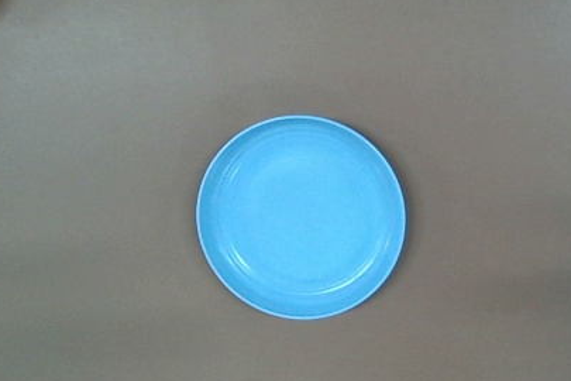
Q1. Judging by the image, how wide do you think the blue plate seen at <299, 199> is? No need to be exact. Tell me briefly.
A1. 20 cm wide.

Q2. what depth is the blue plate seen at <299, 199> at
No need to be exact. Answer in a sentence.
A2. The depth is 54 cm.

